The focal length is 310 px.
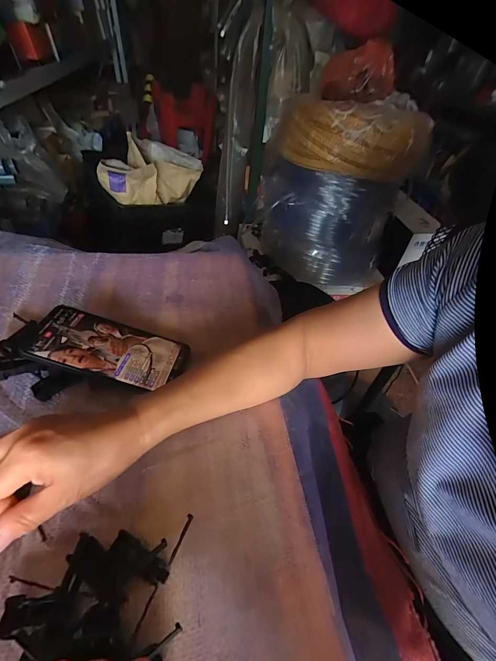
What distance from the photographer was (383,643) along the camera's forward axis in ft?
0.933

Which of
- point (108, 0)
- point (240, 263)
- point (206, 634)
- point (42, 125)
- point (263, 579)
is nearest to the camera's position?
point (206, 634)

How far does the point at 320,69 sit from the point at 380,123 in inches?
10.74

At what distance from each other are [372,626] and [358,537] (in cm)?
7.1

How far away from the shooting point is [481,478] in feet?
0.704

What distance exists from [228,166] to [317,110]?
0.452m

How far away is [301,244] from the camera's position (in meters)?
0.889

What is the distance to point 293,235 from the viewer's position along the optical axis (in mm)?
888

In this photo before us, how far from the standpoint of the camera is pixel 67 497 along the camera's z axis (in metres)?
0.220

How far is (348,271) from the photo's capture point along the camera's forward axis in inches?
36.29

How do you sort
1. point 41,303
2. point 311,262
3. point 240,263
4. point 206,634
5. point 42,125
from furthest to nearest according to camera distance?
point 42,125, point 311,262, point 240,263, point 41,303, point 206,634

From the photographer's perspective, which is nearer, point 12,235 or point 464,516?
point 464,516

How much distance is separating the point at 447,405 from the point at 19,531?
31.1 cm

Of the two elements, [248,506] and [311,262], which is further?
[311,262]

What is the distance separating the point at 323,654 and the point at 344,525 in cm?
14.8

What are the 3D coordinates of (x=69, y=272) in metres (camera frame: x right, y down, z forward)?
(-0.270, -0.087, 0.474)

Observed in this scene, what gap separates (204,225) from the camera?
1.258m

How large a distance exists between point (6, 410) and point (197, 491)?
0.211m

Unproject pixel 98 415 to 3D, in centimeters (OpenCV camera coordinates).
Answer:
(-12.3, 7.0, 25.7)

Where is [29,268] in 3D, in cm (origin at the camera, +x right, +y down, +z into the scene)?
(-32.9, -9.4, 47.1)

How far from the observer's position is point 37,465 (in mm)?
210

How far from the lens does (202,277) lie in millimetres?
503

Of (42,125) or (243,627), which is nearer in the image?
(243,627)
